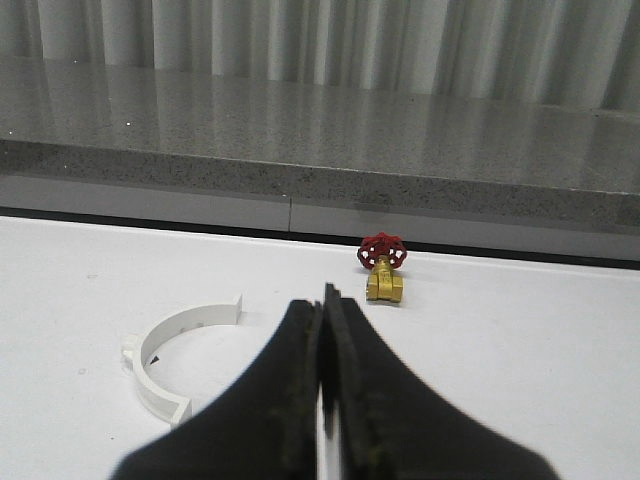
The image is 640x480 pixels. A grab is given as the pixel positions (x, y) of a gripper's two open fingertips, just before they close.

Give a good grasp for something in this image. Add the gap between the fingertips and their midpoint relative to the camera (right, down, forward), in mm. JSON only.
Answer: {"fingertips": [[348, 251], [406, 269]], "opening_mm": 67, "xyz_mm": [60, 45, 522]}

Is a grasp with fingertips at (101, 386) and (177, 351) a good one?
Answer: Yes

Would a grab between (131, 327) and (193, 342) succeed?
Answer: Yes

